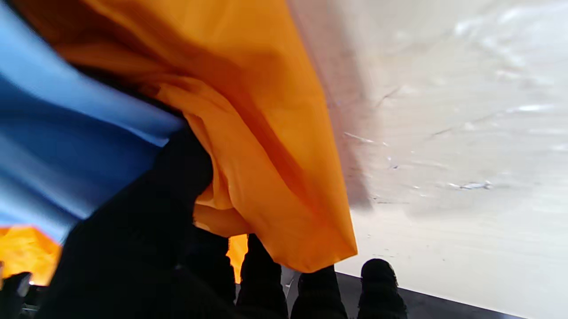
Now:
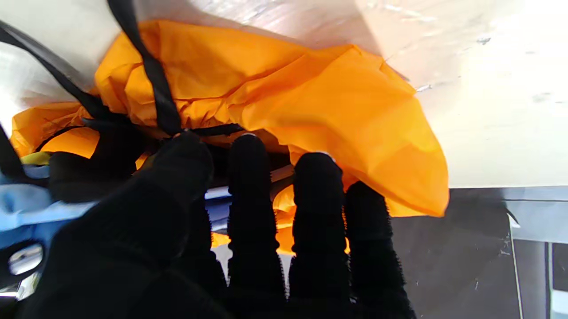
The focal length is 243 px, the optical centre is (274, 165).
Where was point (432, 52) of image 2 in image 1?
[512, 136]
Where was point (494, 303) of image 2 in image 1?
out of view
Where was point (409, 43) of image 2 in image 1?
[482, 112]
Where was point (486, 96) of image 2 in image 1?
[553, 216]
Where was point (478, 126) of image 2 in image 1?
[517, 248]
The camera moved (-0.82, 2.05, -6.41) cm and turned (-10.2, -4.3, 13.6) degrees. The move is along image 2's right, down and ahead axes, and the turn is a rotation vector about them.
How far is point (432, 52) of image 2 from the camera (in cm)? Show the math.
Match in image 1: (512, 136)
Lens distortion: small
With the camera's turn undone = (512, 136) rotated by (10.2, 4.3, -13.6) degrees = (546, 19)
Parallax in x = 546 - 432 = 114 px
Pixels from centre = 546 - 274 = 272 px
Depth = (focal length * move right - pixels from centre * move ahead) / parallax = (243 * (-0.82) - 272 * (-6.41)) / 114 = (-199.26 - (-1743.52)) / 114 = 1544.26 / 114 = 13.5 cm
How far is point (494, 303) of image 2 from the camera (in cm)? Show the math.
Match in image 1: out of view, so can't triangulate
Depth by eye: about 33.1 cm
